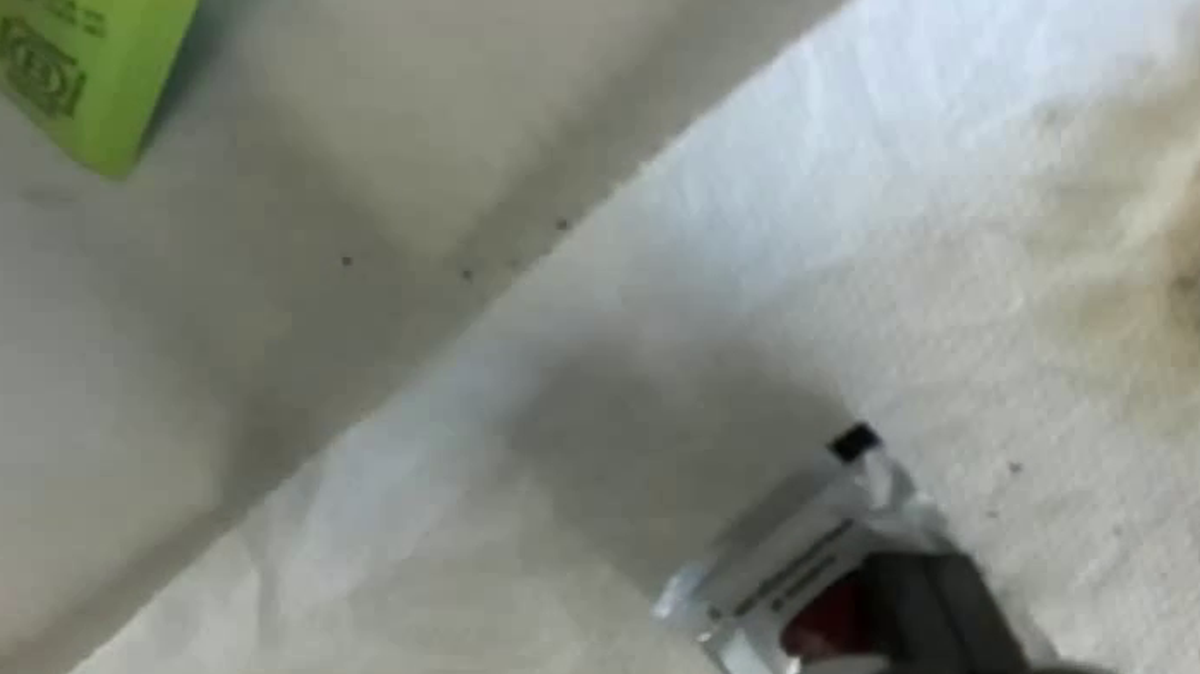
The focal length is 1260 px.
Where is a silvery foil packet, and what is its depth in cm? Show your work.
Pixel: (764, 597)
Edges: (718, 660), (918, 485)
Span in the image = √((918 − 718)² + (660 − 485)²) = 266 px
Real span ≈ 3.6 cm
Distance from the camera = focal length × real span ÷ span in the image = 1260 × 3.6 ÷ 266 = 17.1 cm
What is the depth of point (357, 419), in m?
0.18
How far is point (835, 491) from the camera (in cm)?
16.6
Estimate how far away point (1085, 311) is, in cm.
15.4
